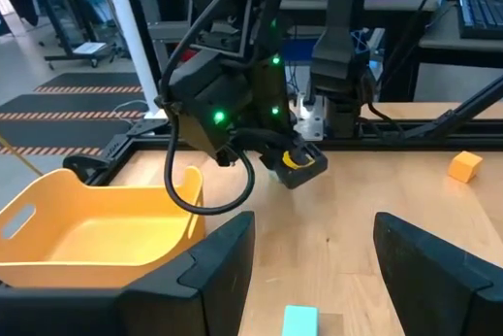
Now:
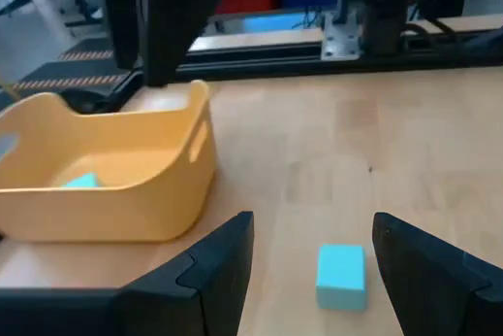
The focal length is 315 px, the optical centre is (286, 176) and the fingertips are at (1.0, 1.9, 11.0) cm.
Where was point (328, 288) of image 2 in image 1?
out of view
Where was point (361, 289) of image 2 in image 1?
out of view
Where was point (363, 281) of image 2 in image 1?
[316, 335]
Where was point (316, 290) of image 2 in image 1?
out of view
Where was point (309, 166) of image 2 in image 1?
[279, 235]
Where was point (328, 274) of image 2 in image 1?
[290, 329]
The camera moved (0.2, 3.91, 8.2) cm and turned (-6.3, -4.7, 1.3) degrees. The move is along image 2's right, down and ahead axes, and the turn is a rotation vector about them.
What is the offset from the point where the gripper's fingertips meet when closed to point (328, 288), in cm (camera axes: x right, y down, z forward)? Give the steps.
Match in image 1: out of view, so can't triangulate
Estimated depth ~ 19.0 cm
Right of the camera = (x - centre x) * depth / focal length = (328 - 286) * 19.0 / 315 = 2.5 cm
Down from the camera = (y - centre y) * depth / focal length = (288 - 176) * 19.0 / 315 = 6.8 cm
Offset = (right, down, depth) - fingertips = (2.5, 6.8, 19.0) - (1.0, 1.9, 11.0) = (1.5, 4.9, 8.0) cm
Would closing now pinch that exact spot? no
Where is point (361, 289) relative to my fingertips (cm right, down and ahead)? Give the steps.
Match in image 1: out of view, so can't triangulate
Estimated depth ~ 18.6 cm
Right of the camera = (x - centre x) * depth / focal length = (361 - 286) * 18.6 / 315 = 4.4 cm
Down from the camera = (y - centre y) * depth / focal length = (289 - 176) * 18.6 / 315 = 6.7 cm
Offset = (right, down, depth) - fingertips = (4.4, 6.7, 18.6) - (1.0, 1.9, 11.0) = (3.4, 4.8, 7.6) cm
Would closing now pinch that exact spot? no
